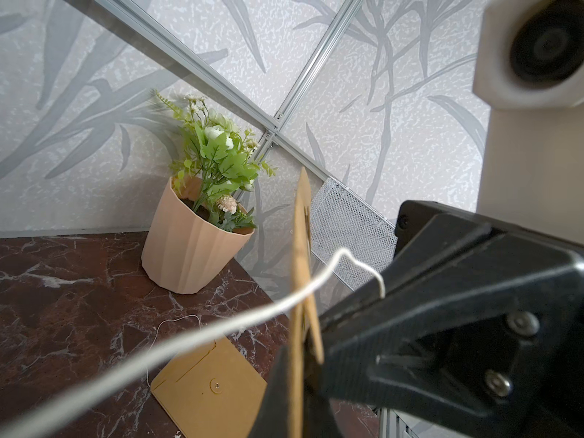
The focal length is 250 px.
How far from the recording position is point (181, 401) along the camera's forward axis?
373 millimetres

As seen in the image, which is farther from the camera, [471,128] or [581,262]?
[471,128]

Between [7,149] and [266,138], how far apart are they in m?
0.56

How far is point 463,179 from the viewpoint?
0.62 meters

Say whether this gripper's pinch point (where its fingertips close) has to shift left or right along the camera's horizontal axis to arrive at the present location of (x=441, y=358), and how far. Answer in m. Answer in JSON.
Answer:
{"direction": "right", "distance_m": 0.056}

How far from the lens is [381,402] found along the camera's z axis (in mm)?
71

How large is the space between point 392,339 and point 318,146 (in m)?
0.74

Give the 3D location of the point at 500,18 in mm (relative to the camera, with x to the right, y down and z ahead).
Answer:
(64, -58, 74)

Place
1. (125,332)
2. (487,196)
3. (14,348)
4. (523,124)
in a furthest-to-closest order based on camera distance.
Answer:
(125,332)
(14,348)
(487,196)
(523,124)

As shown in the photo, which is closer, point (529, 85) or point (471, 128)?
point (529, 85)

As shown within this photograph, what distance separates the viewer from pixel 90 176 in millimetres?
485

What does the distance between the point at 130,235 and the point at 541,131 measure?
68.4cm

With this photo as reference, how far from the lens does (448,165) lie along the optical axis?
24.80 inches

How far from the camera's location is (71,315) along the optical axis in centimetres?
37.2

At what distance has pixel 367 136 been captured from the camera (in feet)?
2.32

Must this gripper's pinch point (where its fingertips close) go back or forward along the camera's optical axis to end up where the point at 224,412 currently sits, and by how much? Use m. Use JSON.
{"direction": "forward", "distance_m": 0.302}

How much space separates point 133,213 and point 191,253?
0.24 metres

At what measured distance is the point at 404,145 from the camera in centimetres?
67.0

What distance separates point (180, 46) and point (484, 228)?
51.2 centimetres

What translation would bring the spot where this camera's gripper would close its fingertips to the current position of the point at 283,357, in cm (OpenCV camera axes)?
(-0.5, -0.6, -1.1)

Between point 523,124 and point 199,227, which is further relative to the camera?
point 199,227

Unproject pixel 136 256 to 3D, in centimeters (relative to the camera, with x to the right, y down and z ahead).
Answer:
(-33.8, 7.6, 54.1)

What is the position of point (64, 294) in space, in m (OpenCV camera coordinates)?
(-0.356, 0.109, 0.391)

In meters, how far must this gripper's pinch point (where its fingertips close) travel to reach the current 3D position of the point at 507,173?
0.11

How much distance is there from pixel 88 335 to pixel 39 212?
0.818ft

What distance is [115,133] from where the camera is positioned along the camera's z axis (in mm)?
473

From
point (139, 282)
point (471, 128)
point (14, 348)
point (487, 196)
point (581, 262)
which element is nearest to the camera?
point (581, 262)
